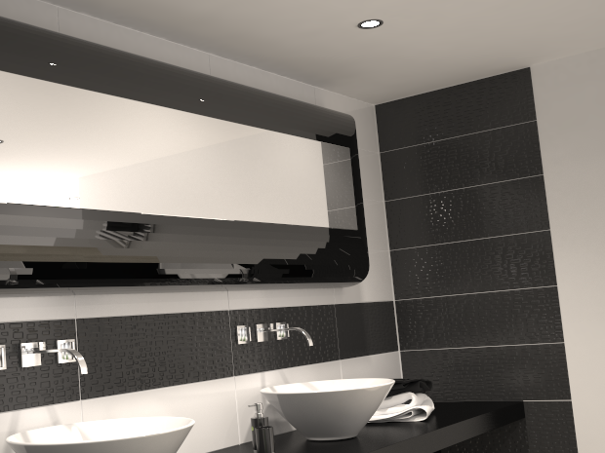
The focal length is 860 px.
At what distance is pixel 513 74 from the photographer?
4.57 m

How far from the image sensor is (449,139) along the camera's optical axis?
4.74m

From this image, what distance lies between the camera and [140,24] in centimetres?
333

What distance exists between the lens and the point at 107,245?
2762 millimetres

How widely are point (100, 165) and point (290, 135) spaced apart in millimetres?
1160

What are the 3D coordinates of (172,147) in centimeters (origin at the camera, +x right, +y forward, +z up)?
(-47, 306, 28)

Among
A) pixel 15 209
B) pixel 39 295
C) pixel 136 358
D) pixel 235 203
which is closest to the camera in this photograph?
pixel 15 209

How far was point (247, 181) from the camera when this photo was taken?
342 centimetres

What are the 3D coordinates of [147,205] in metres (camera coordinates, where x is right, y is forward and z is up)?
(-0.53, 2.92, 0.07)

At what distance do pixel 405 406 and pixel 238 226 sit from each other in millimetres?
1250

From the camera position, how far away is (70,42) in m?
2.79

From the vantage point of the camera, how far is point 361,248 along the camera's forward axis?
4145 millimetres

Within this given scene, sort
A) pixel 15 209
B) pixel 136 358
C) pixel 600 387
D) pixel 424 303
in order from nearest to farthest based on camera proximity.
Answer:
pixel 15 209 → pixel 136 358 → pixel 600 387 → pixel 424 303

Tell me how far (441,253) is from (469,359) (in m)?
0.58

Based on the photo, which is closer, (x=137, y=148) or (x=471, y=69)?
(x=137, y=148)

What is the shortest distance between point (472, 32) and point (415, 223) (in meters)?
1.28

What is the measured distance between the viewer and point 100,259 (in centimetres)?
275

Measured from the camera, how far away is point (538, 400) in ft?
14.5

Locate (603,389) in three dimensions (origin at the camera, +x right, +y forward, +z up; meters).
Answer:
(1.43, 4.27, -0.78)

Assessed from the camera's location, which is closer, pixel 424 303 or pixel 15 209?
pixel 15 209

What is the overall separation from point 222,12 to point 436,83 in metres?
1.72

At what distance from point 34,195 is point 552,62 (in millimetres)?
2922

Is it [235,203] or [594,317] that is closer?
[235,203]
